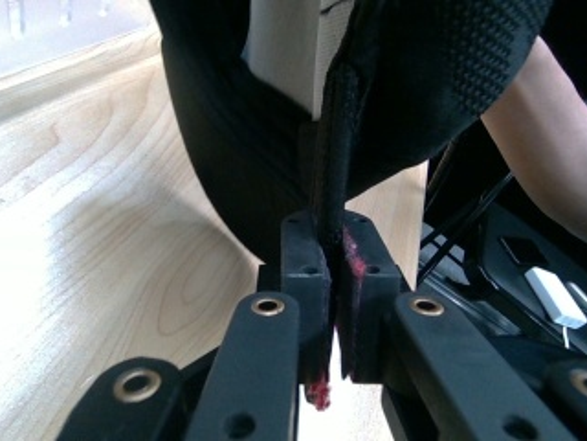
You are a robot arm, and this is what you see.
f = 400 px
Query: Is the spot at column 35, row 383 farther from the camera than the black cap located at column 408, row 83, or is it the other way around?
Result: The spot at column 35, row 383.
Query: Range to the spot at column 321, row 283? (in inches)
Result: 3.1 in.
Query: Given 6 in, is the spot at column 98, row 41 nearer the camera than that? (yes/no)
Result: No.
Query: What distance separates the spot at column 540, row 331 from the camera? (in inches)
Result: 30.2 in.
